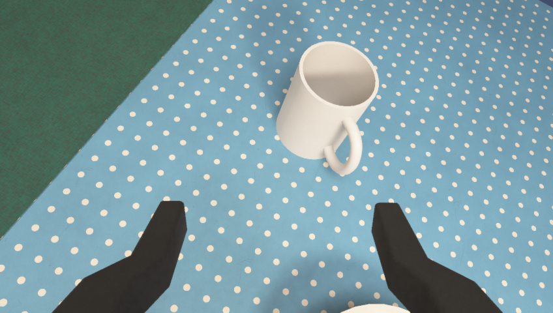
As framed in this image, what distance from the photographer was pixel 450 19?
0.562 meters

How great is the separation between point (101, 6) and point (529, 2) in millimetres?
1191

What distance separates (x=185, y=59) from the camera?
447mm

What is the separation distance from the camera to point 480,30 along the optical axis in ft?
1.856

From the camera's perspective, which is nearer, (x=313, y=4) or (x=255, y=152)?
(x=255, y=152)

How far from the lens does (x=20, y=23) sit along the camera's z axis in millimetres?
1256

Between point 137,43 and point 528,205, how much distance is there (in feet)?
3.834

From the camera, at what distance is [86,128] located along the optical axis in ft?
3.789

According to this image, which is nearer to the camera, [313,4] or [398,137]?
[398,137]

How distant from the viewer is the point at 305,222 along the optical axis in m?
0.394

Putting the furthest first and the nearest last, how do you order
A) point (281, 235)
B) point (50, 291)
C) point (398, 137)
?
point (398, 137), point (281, 235), point (50, 291)

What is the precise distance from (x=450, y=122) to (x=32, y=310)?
43.9 centimetres

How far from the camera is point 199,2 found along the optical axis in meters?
1.436

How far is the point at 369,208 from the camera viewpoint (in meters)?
0.414

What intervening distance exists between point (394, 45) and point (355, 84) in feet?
0.505

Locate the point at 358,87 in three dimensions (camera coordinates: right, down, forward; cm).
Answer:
(7.6, -6.4, 39.6)

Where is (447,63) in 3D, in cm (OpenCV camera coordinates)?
(20.9, -11.3, 52.5)
